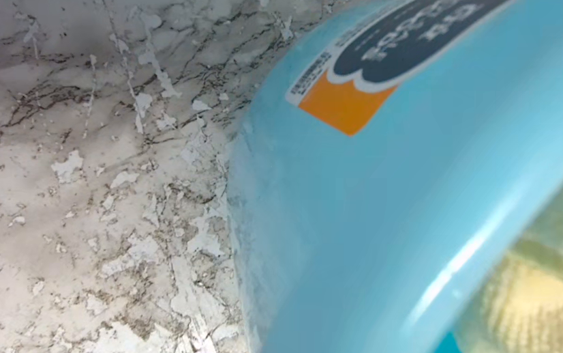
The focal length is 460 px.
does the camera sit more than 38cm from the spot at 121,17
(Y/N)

N.

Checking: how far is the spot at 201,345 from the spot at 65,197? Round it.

10cm.

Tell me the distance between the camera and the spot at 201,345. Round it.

25cm.

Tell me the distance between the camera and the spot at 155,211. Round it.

24cm.

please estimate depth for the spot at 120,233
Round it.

23cm.

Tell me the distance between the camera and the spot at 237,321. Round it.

25cm.

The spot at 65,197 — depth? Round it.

22cm.

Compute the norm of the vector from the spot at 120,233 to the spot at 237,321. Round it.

8cm.

